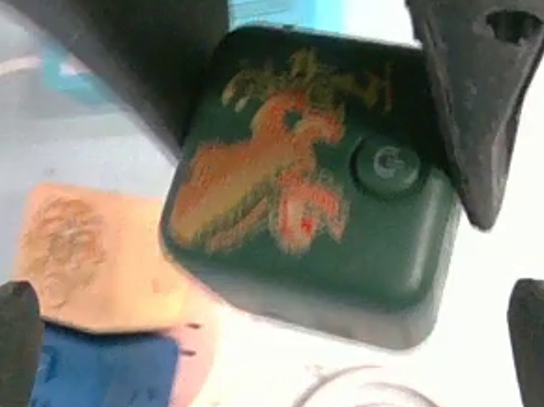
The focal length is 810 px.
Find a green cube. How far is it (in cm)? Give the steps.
Position in the image: (313, 200)
Endpoints: (286, 319), (355, 42)
Size in pixels = sqrt((355 - 286)^2 + (319 - 42)^2) = 285 px
Real size ≈ 5.9 cm
Distance from the camera = focal length * real size / size in pixels = 810 * 5.9 / 285 = 16.8 cm
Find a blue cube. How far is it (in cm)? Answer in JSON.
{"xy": [103, 381], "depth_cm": 32.2}
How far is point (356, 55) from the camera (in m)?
0.17
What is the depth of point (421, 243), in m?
0.15
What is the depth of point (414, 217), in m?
0.15
